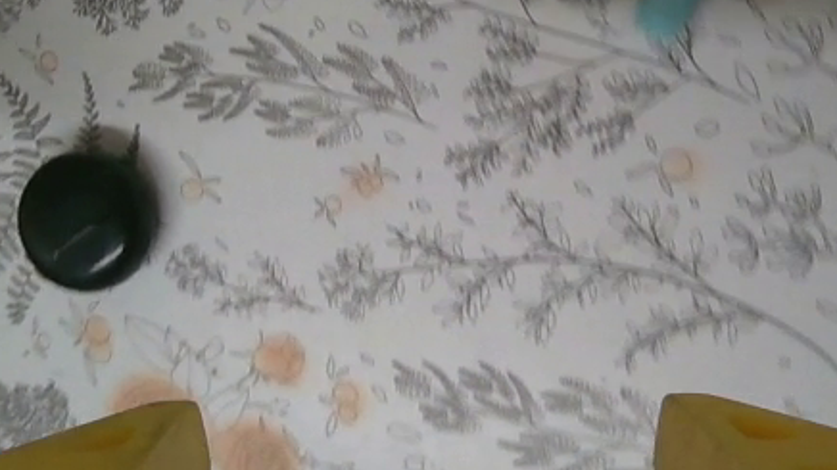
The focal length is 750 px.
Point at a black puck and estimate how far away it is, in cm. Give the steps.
Location: (87, 219)
Edge pixels: (71, 151), (101, 288)
Apparent size = sqrt((101 - 71)^2 + (288 - 151)^2) = 140 px
Actual size: about 4.7 cm
Depth = focal length * actual size / apparent size = 750 * 4.7 / 140 = 25.2 cm
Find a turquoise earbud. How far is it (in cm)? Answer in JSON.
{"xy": [676, 0], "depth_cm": 20.6}
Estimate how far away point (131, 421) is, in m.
0.08
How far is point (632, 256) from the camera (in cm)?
22.6
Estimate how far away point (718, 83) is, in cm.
21.7
